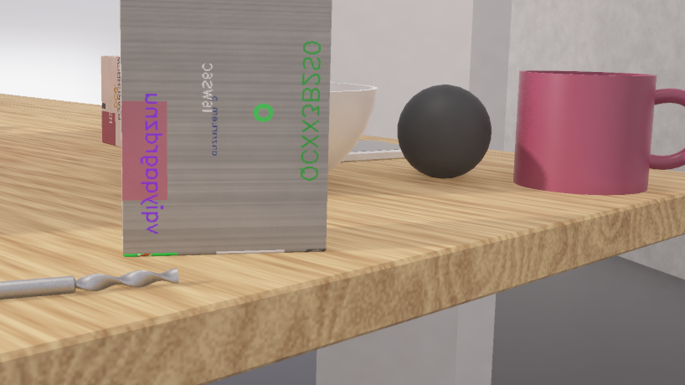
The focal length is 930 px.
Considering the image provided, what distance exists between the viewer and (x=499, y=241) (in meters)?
0.47

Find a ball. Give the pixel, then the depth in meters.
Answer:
[444,131], 0.630 meters

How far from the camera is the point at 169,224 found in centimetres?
40.5

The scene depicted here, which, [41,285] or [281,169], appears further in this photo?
[281,169]

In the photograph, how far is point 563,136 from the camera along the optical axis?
0.61 meters

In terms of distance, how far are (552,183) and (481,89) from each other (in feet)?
4.35

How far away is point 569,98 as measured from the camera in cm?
60.6

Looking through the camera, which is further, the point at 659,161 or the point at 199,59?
the point at 659,161

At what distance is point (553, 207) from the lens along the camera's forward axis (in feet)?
1.83

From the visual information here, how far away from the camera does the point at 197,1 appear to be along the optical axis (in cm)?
39.3

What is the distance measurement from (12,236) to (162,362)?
0.16 metres

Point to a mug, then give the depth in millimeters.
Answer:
(595,131), 604 millimeters

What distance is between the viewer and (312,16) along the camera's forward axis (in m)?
0.41

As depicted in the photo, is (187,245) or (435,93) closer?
(187,245)

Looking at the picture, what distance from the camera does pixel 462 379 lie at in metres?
2.01

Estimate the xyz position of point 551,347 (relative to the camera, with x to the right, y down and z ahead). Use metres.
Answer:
(0.647, 0.481, 2.887)

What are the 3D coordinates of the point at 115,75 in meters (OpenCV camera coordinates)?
(-0.195, -0.100, 0.800)

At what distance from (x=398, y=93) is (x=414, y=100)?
137.3 centimetres

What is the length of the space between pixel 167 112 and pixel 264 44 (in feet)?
0.17
